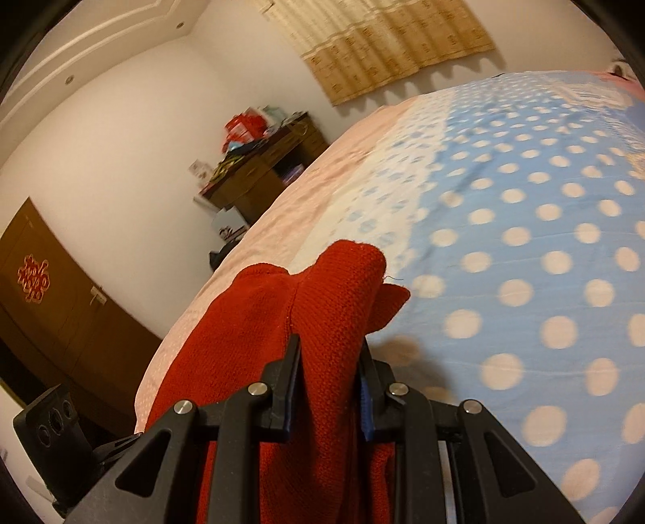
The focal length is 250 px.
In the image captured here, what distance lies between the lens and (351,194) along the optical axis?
47.7 cm

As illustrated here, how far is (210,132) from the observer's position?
1.849m

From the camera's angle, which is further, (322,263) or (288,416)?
(322,263)

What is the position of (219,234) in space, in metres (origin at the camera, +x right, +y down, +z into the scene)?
(-0.931, -0.380, 2.013)

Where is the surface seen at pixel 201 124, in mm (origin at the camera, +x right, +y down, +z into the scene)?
(-1167, -1437, 1775)

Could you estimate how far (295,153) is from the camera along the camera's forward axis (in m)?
2.054

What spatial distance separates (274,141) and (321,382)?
210.0cm

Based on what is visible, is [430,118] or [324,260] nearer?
[324,260]

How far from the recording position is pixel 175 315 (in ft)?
5.671

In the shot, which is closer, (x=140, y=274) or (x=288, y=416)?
(x=288, y=416)

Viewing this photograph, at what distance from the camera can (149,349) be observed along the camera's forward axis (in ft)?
4.505

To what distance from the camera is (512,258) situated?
0.184 m

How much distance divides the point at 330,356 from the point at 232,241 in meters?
2.045

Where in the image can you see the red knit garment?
(282, 323)

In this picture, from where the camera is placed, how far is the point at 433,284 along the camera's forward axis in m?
0.226

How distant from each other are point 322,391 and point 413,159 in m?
0.479

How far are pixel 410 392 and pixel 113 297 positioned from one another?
206.5cm

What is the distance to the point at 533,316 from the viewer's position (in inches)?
5.55
